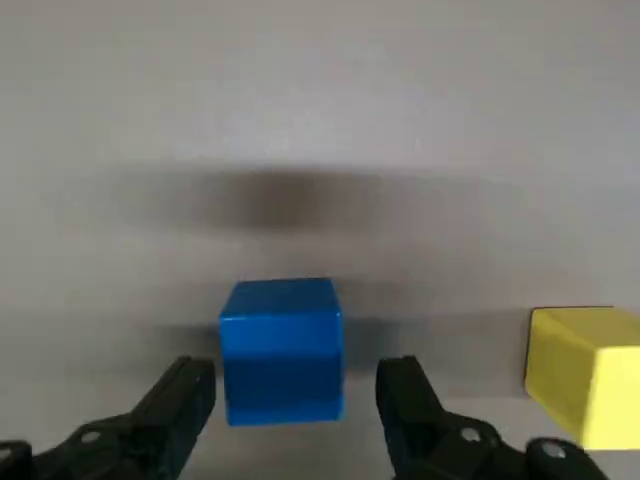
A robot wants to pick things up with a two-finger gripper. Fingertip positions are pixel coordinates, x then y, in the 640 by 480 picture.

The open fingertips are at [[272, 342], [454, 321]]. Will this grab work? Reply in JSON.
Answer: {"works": false, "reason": "finger_hits_object"}

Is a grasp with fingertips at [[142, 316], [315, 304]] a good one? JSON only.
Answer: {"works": false, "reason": "finger_hits_object"}

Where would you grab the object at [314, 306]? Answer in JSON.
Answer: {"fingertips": [[212, 343], [361, 332]]}

